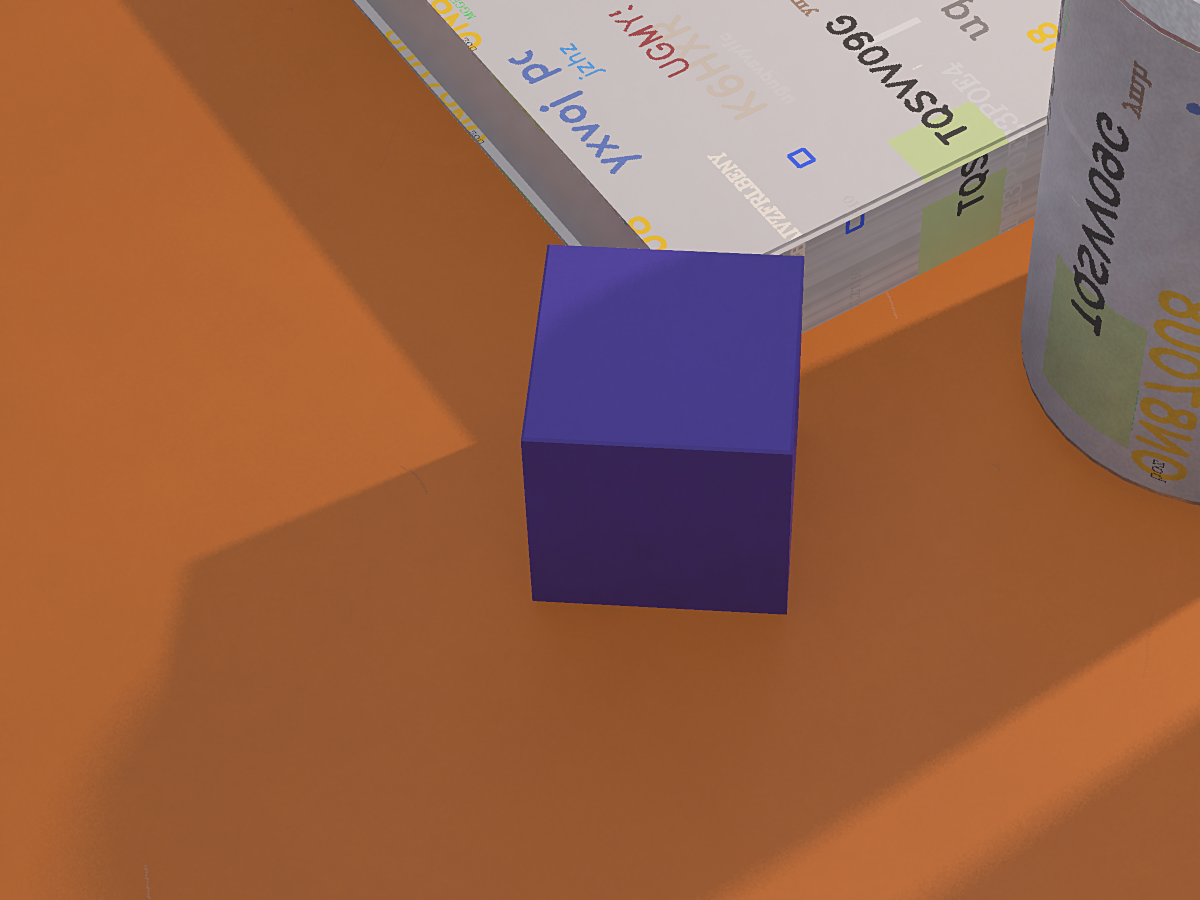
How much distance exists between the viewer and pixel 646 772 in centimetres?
49.1

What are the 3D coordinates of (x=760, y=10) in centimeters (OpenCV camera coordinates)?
(3.1, -8.4, 57.1)

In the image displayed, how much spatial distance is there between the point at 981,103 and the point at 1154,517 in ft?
0.282

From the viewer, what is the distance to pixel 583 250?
506 mm

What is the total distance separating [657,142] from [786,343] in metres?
0.072

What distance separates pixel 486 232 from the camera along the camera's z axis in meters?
0.570

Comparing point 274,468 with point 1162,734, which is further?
point 274,468

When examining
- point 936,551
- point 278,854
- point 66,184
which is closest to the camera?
point 278,854

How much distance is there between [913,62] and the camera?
560mm

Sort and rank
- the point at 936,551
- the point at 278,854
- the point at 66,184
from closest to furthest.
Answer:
the point at 278,854 → the point at 936,551 → the point at 66,184

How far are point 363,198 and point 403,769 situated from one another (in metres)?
0.133

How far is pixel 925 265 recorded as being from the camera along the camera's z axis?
55.9 cm

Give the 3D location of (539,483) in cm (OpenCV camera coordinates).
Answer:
(-1.0, 0.5, 48.8)

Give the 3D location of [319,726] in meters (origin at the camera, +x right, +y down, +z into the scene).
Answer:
(-0.047, 0.046, 0.498)

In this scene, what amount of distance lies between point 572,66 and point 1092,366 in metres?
0.119

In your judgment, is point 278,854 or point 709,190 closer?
point 278,854

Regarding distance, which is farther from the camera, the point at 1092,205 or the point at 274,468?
the point at 274,468

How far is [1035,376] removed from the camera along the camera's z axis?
53.2 cm

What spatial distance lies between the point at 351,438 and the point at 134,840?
0.090m

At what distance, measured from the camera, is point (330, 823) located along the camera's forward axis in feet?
1.594

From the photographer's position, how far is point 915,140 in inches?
21.54

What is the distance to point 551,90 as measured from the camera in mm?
558

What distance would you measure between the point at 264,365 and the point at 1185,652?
0.174 meters
